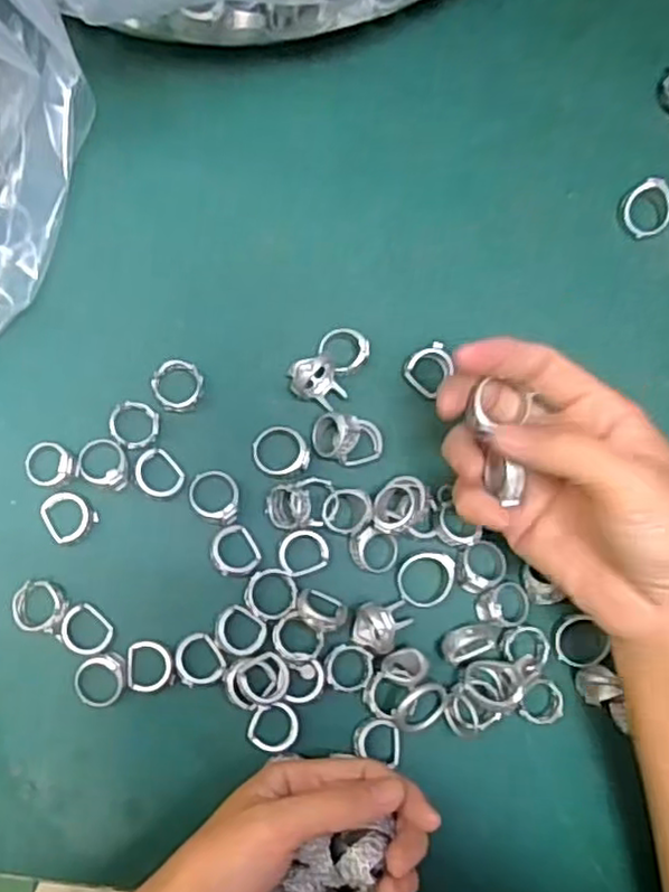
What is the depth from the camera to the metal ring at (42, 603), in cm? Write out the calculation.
Edges: (10, 607), (68, 607)
Real span parallel to the image plane ≈ 2.7 cm
Apparent span = 68 - 10 = 58 px
Focal length ≈ 740 px
Distance = focal length * real span / apparent span = 740 * 2.7 / 58 = 34.4 cm
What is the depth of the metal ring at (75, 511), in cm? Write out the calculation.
Edges: (49, 495), (83, 537)
Real span parallel to the image plane ≈ 2.6 cm
Apparent span = sqrt((83 - 49)^2 + (537 - 495)^2) = 54 px
Distance = focal length * real span / apparent span = 740 * 2.6 / 54 = 35.6 cm
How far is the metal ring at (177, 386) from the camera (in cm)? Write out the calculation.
Edges: (150, 386), (204, 386)
Real span parallel to the image plane ≈ 2.6 cm
Apparent span = 204 - 150 = 54 px
Distance = focal length * real span / apparent span = 740 * 2.6 / 54 = 35.6 cm
